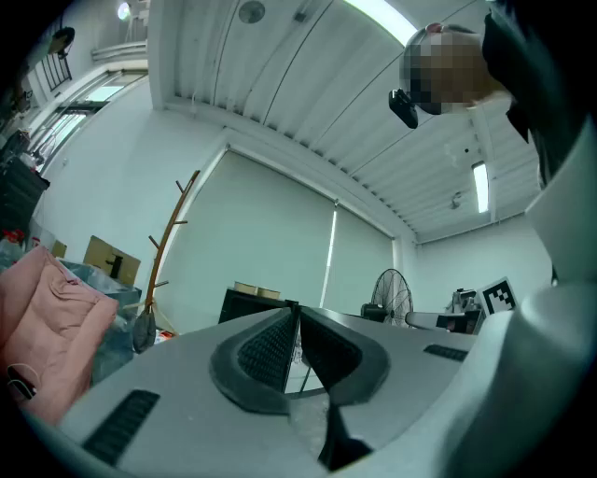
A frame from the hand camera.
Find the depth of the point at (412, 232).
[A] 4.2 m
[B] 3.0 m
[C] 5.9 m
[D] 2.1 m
B
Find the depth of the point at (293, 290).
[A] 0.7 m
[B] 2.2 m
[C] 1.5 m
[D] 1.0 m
C
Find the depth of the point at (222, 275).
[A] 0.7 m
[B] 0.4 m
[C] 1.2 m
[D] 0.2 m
C
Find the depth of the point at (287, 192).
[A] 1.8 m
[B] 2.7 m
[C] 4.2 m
A
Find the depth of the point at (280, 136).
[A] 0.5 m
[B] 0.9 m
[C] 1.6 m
C
